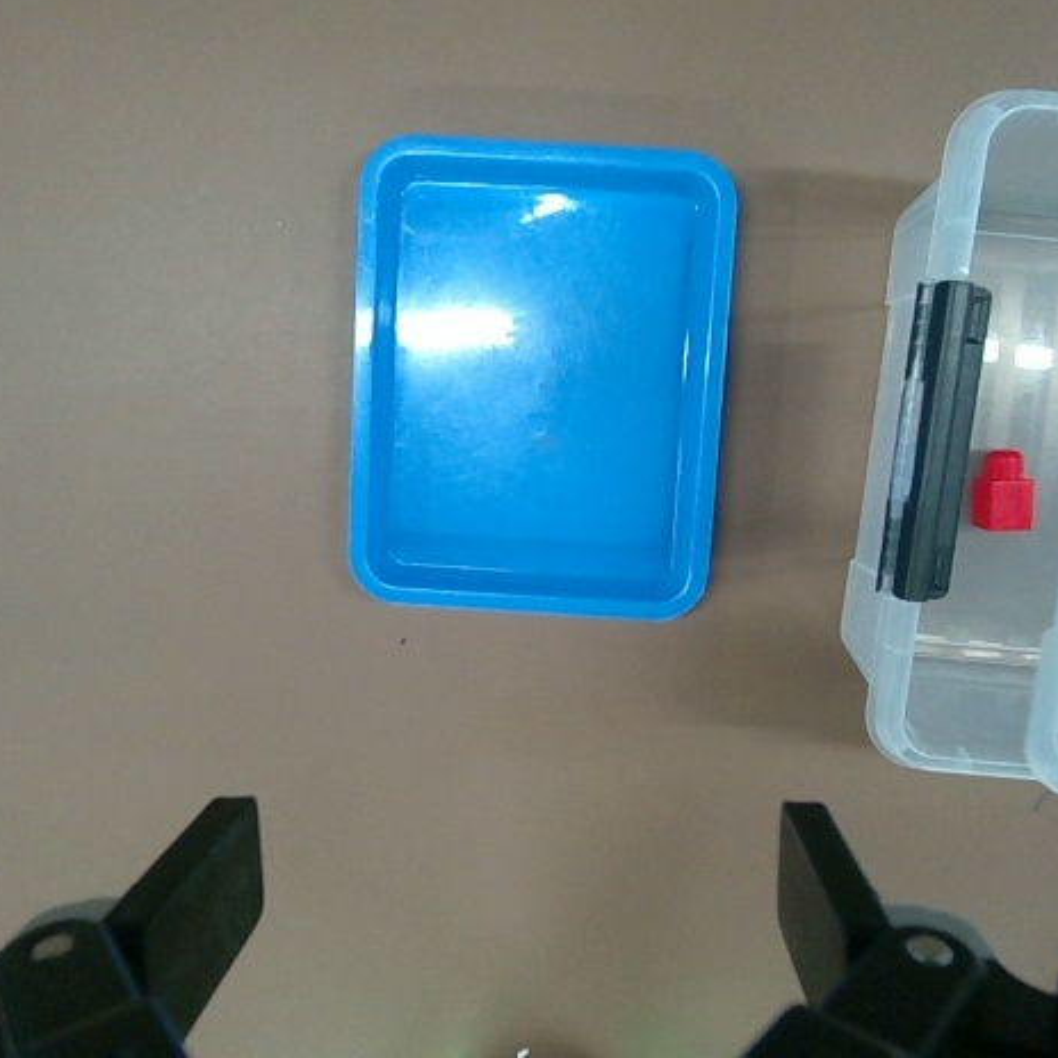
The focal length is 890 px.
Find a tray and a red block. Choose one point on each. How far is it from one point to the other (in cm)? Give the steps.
Tray: at (534, 591), depth ~ 66.1 cm
Red block: at (1008, 491), depth ~ 62.5 cm
Gap in the image plane ~ 34.7 cm
Depth gap = 66.1 - 62.5 = 3.6 cm
Straight-line distance = sqrt(gap in the image plane**2 + depth gap**2) = sqrt(34.7**2 + 3.6**2) = 34.9 cm
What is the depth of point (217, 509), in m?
0.674
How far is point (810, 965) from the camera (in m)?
0.130
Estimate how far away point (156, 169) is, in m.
0.639
